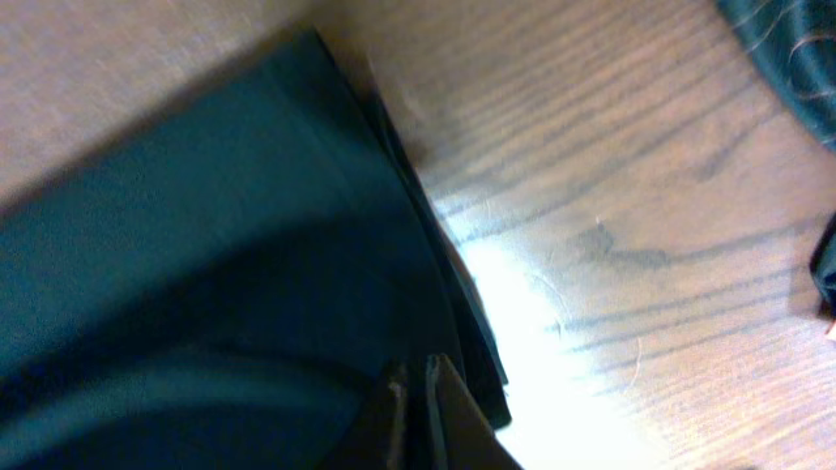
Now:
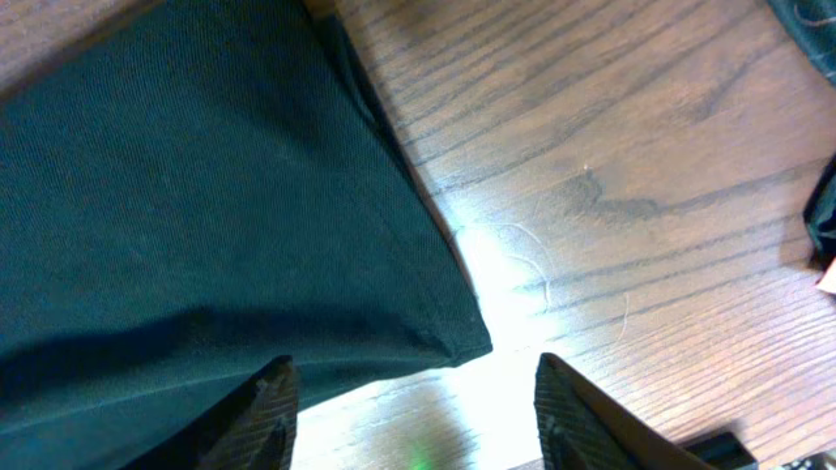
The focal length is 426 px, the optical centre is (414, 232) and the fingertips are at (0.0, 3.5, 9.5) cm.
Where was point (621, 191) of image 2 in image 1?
[631, 242]
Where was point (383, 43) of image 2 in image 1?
[414, 113]
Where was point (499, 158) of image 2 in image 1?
[518, 212]
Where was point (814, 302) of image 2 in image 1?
[826, 351]
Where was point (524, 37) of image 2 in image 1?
[541, 106]
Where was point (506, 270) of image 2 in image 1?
[523, 314]
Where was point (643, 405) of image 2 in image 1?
[658, 449]
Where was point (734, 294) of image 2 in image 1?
[746, 341]
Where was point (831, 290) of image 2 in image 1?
out of view
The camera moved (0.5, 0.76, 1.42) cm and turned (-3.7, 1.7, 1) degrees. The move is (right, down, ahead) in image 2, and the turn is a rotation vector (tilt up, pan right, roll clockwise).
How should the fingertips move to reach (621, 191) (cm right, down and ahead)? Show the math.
Match in image 1: (631, 242)
Lens distortion: small
With the camera's turn undone = (631, 242) rotated by (3.7, -1.7, -1) degrees = (615, 211)
Disparity in y = 211 - 191 = 20 px
Pixels from centre = 211 - 232 = -21 px
Depth = (focal length * move down - pixels from centre * move ahead) / disparity = (426 * 0.76 - (-21) * 1.42) / 20 = (323.76 - (-29.82)) / 20 = 353.58 / 20 = 17.7 cm
Right of the camera = (x - centre x) * depth / focal length = (621 - 414) * 17.7 / 426 = 8.6 cm
Down from the camera = (y - centre y) * depth / focal length = (191 - 232) * 17.7 / 426 = -1.7 cm
Offset = (right, down, depth) - fingertips = (8.6, -1.7, 17.7) - (0.0, 3.5, 9.5) = (8.6, -5.2, 8.2) cm
Would closing now pinch that exact spot? no
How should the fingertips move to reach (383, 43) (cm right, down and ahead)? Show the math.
Match in image 1: (414, 113)
Lens distortion: small
With the camera's turn undone = (414, 113) rotated by (3.7, -1.7, -1) degrees = (399, 83)
Disparity in y = 83 - 43 = 40 px
Pixels from centre = 83 - 232 = -149 px
Depth = (focal length * move down - pixels from centre * move ahead) / disparity = (426 * 0.76 - (-149) * 1.42) / 40 = (323.76 - (-211.58)) / 40 = 535.34 / 40 = 13.4 cm
Right of the camera = (x - centre x) * depth / focal length = (383 - 414) * 13.4 / 426 = -1.0 cm
Down from the camera = (y - centre y) * depth / focal length = (43 - 232) * 13.4 / 426 = -5.9 cm
Offset = (right, down, depth) - fingertips = (-1.0, -5.9, 13.4) - (0.0, 3.5, 9.5) = (-1.0, -9.4, 3.9) cm
Would closing now pinch that exact spot? no
